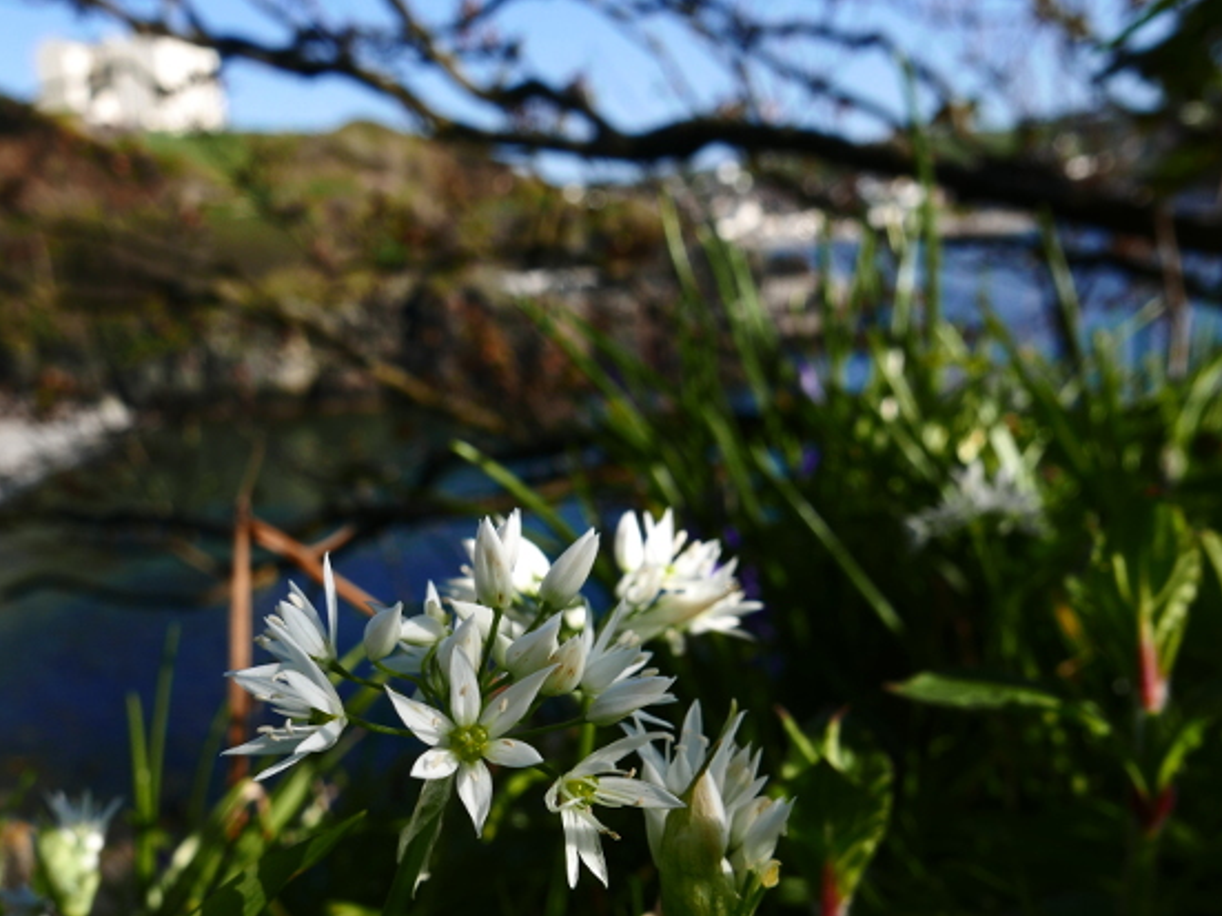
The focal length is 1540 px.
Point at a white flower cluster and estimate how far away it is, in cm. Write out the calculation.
Location: (515, 670)
Endpoints: (245, 688), (737, 630)
Size in the image = √((737 − 245)² + (688 − 630)²) = 495 px
Physical size ≈ 7.0 cm
Depth = focal length × physical size / size in the image = 1540 × 7.0 / 495 = 21.8 cm
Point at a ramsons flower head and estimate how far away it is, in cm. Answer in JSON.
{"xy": [713, 837], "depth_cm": 19.9}
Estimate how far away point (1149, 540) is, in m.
0.304
